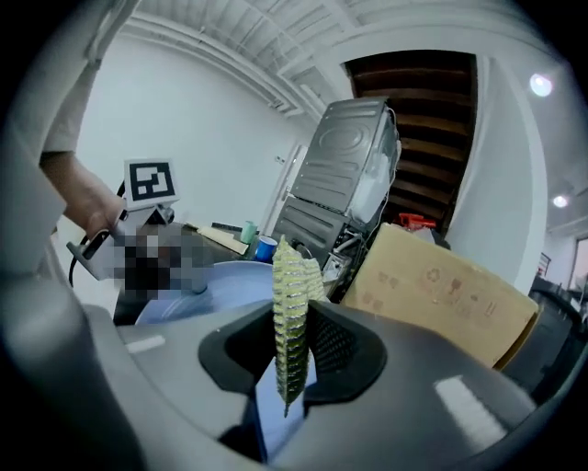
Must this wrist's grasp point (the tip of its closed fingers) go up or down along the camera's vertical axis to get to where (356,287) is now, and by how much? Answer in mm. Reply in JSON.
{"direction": "down", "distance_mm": 110}

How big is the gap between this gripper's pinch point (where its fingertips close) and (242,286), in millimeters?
138

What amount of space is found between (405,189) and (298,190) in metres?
1.558

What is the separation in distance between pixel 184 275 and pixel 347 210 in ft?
2.313

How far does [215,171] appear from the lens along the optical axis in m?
1.790

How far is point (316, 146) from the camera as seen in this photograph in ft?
2.891

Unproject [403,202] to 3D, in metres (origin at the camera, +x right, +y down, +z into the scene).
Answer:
(1.517, -0.403, 1.685)

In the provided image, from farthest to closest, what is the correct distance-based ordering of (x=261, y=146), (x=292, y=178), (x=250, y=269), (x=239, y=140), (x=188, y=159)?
(x=292, y=178) → (x=261, y=146) → (x=239, y=140) → (x=188, y=159) → (x=250, y=269)

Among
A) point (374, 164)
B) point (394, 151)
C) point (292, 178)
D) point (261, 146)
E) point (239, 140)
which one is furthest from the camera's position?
point (292, 178)

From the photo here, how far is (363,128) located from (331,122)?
0.886 feet

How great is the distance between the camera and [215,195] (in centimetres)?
192.4

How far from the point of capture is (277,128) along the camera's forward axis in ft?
6.825

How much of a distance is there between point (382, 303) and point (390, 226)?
20.2 cm

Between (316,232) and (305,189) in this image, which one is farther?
(305,189)

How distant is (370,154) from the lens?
64.4 centimetres

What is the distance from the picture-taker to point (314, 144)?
0.893 metres

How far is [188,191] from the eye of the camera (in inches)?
64.94

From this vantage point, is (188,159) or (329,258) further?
(188,159)

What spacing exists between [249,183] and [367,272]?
7.513 ft

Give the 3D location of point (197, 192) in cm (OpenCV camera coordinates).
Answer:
(-145.0, -55.9, 174.0)

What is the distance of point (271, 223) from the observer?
2.720m

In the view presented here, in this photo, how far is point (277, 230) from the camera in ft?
3.331

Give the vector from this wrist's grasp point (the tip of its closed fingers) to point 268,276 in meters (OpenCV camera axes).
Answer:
(-0.041, 0.023, 0.118)

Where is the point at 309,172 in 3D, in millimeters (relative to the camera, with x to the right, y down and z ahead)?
(78, -393, 892)

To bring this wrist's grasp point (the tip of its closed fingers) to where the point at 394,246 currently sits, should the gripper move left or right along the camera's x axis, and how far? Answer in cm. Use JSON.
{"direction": "right", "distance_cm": 25.1}

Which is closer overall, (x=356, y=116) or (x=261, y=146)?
(x=356, y=116)

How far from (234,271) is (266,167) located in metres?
2.413
